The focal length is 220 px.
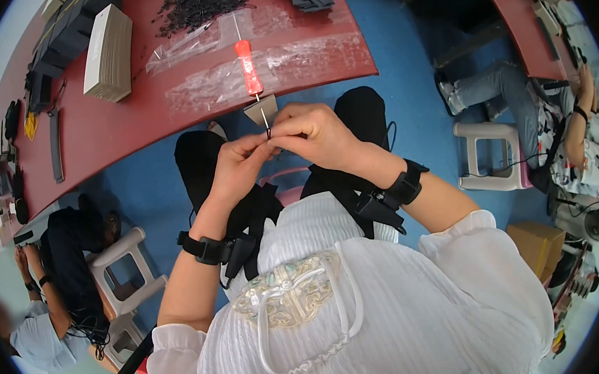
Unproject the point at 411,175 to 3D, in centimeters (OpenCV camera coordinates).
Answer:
(13.6, -1.3, 23.9)

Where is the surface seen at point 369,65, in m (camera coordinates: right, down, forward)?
(0.075, -0.128, 0.196)

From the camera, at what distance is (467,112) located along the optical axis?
924mm

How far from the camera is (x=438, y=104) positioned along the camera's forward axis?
91.2cm

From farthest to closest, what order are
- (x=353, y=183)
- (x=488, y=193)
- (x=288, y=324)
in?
1. (x=488, y=193)
2. (x=353, y=183)
3. (x=288, y=324)

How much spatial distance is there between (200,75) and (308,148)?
14.6 cm

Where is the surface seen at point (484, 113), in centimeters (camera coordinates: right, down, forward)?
(113.6, -43.2, 90.7)

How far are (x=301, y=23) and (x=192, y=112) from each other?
15.2 cm

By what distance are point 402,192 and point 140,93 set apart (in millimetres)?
342

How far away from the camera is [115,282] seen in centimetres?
87.7

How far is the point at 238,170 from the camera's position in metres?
0.264

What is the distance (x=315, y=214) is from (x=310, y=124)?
175 mm

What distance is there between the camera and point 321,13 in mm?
188

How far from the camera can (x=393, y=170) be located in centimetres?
24.1

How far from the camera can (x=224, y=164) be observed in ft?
0.866

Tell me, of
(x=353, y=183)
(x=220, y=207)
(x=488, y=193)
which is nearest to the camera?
(x=220, y=207)

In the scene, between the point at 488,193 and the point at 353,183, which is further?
the point at 488,193

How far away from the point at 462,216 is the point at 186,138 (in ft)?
1.975

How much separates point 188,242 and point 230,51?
0.791ft

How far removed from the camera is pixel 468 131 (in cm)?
87.3

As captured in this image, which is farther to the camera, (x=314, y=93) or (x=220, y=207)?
(x=314, y=93)

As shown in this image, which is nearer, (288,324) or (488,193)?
(288,324)

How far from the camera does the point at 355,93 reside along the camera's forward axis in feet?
1.664
